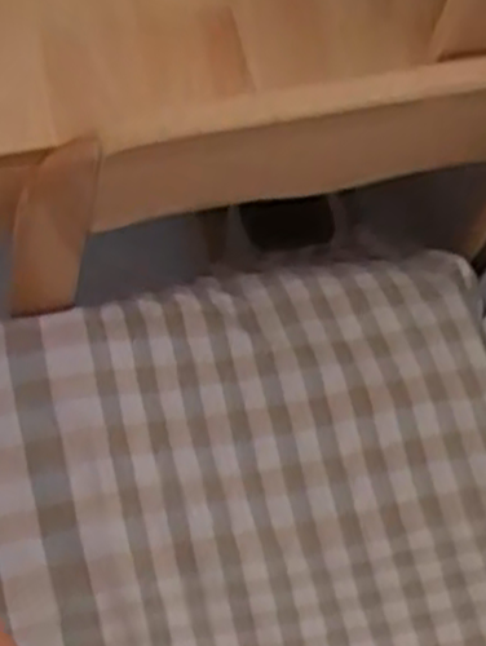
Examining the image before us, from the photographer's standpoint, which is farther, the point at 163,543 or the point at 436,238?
the point at 436,238

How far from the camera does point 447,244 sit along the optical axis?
86.8 centimetres

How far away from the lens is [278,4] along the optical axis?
70.4 centimetres

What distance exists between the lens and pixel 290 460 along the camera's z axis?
0.712 metres

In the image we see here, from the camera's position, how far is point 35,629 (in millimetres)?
648

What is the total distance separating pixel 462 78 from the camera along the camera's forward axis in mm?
649

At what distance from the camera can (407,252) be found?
88.9 cm

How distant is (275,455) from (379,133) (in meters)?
0.231

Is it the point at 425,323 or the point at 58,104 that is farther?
the point at 425,323

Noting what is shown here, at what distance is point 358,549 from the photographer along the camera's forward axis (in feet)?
2.286

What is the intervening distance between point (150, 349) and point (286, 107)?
20.4 centimetres

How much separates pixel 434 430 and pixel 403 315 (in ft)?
0.330

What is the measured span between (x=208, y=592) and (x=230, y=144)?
30.2 centimetres

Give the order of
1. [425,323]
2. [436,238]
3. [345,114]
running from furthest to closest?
[436,238], [425,323], [345,114]

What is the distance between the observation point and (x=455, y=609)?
67.8 centimetres

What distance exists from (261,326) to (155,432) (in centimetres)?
12.6

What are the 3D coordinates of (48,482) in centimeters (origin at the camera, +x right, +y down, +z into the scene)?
(-13.7, 11.3, 68.3)

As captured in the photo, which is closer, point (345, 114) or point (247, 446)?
point (345, 114)

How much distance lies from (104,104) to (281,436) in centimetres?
26.1

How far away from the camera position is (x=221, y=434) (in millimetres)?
716

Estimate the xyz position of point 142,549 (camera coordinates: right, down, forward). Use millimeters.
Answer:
(-68, 156, 666)

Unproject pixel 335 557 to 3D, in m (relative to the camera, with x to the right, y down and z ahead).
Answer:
(0.065, 0.166, 0.697)

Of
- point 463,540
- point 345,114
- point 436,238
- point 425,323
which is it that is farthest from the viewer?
point 436,238
